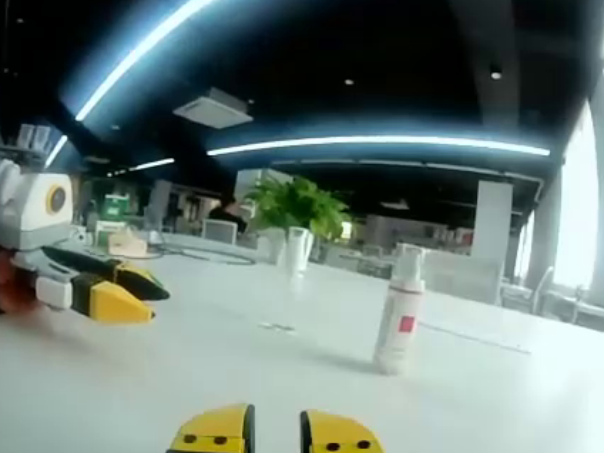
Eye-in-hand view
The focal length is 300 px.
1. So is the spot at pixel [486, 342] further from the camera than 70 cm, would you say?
no
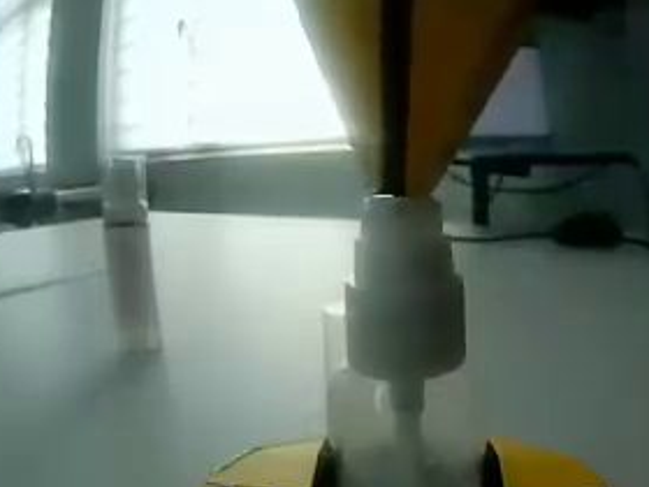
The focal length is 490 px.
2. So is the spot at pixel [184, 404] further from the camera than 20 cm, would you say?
yes
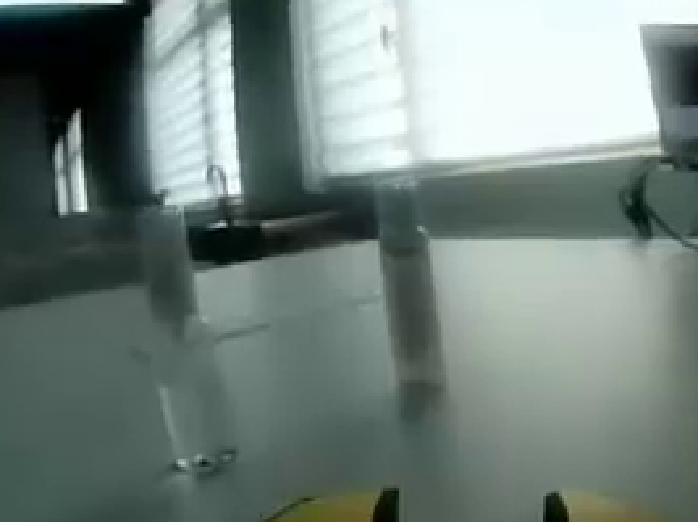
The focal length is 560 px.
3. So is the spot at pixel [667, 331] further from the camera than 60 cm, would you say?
no
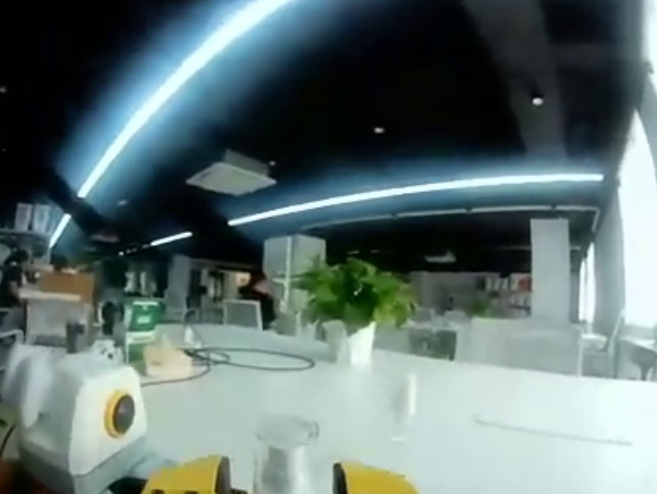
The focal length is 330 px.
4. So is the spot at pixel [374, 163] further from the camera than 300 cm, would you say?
yes
